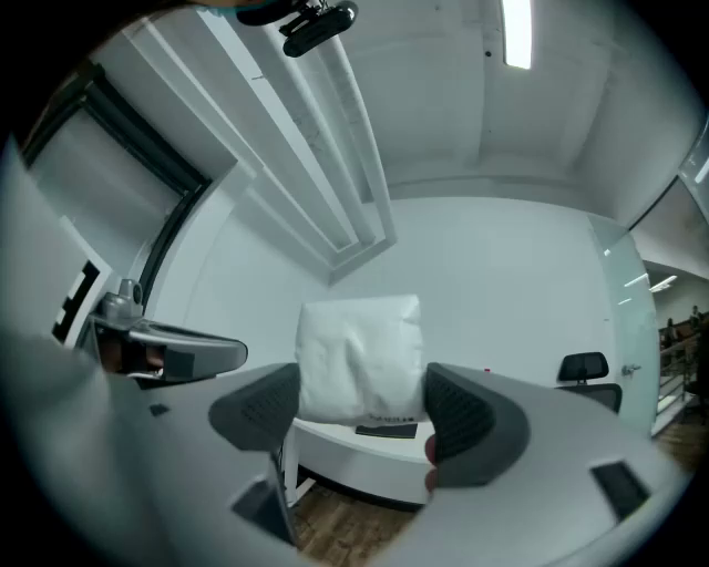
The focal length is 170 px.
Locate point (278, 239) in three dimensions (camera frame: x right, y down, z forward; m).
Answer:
(-0.449, -0.238, 0.902)

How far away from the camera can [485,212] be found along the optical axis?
114.4 cm

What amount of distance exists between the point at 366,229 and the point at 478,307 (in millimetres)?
968

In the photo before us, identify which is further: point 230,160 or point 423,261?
point 423,261

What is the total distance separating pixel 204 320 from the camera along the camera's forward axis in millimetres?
514

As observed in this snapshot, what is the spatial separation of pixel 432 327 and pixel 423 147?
217.0 cm

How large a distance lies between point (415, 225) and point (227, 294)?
1388 mm

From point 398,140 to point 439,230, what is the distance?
1.458 metres

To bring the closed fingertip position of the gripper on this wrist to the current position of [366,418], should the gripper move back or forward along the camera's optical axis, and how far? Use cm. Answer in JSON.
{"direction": "back", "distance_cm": 2.8}

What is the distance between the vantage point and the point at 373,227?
1.494 m

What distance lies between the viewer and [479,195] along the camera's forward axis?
4.609ft

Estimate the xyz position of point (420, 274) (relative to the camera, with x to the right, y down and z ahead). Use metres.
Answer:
(0.459, -0.049, 1.154)

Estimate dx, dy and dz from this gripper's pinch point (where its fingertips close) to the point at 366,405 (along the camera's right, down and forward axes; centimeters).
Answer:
(1.2, 1.7, -2.5)

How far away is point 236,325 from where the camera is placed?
65.3 centimetres

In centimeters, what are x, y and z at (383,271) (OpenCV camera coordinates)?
(21.1, -6.9, 127.1)

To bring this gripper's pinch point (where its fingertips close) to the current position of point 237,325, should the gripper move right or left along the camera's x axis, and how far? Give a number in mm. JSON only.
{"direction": "left", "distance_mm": 535}

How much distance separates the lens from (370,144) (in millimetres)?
655

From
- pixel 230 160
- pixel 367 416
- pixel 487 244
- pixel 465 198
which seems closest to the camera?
pixel 367 416

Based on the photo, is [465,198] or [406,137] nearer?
[465,198]

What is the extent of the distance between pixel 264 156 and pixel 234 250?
591 mm

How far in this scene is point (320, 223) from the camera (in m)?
1.270

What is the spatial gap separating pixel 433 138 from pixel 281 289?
2.363 meters

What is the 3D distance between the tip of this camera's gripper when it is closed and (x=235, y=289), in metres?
0.770

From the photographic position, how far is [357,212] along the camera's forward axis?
110.1 centimetres

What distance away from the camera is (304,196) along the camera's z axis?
1052 millimetres

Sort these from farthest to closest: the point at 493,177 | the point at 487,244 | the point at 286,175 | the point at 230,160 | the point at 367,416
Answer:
the point at 493,177 > the point at 487,244 > the point at 286,175 > the point at 230,160 > the point at 367,416
